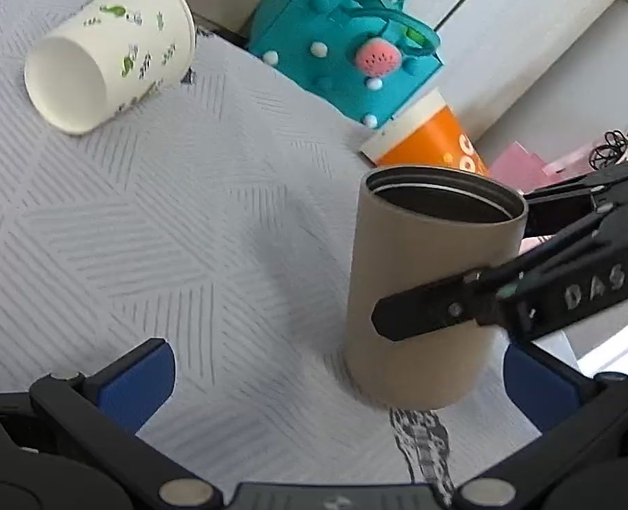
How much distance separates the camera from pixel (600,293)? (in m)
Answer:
0.141 metres.
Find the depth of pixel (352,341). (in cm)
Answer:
The camera is 23.7 centimetres from pixel (352,341).
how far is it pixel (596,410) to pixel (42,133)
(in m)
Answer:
That's roughly 0.247 metres.
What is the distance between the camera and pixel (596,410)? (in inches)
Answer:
Somewhere near 3.1 inches.
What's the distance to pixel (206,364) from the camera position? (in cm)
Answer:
Approximately 20.7 centimetres.
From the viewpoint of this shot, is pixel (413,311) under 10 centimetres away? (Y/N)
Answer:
N
